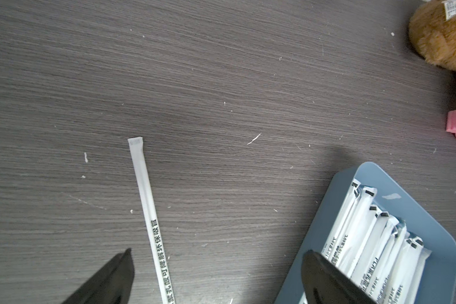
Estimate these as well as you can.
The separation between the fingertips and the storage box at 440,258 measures 14 inches.
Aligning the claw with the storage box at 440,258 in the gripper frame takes 12 inches right and 6 inches down.
